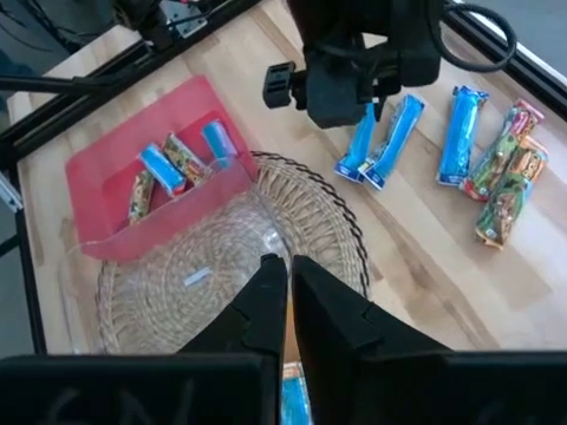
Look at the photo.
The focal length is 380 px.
Figure out whether the spot at column 490, row 222 or the spot at column 40, row 287 is nearer the camera. The spot at column 490, row 222
What is the distance between the camera and the spot at column 245, row 314, in centimetres? Round it. 7 cm
Camera-wise, the spot at column 399, row 177 or the spot at column 366, row 69, which is closer? The spot at column 366, row 69
I want to know how far the spot at column 366, row 69 is from the spot at column 490, row 222. (Unit: centimetres) Round it. 21 cm
What's the depth of the spot at column 517, row 126 in this frame, in centimetres? Round it. 44 cm
How far are the spot at column 517, row 126 and the spot at column 40, row 287 from each other, in centimetres? Round it. 68 cm
Please tell me the depth of the spot at column 389, row 345 as seen from the camera. (Unit: centimetres) Round it. 6 cm
